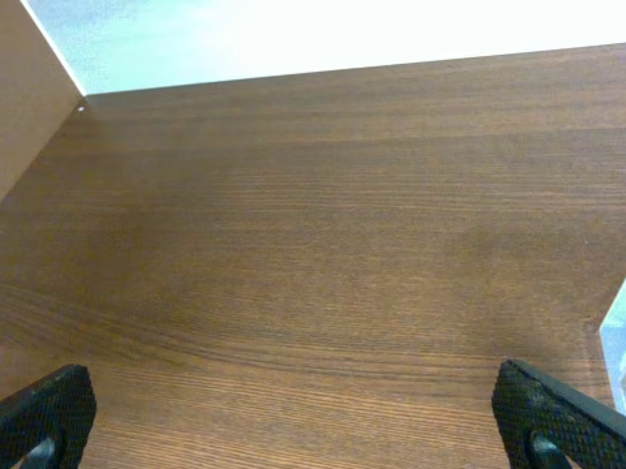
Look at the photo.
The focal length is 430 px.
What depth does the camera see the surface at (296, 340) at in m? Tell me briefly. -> 0.345 m from the camera.
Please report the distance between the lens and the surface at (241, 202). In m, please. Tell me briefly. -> The depth is 0.457 m.
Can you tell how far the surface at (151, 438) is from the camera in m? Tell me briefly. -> Maybe 0.318 m.
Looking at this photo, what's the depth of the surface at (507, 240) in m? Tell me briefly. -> That's 0.366 m.
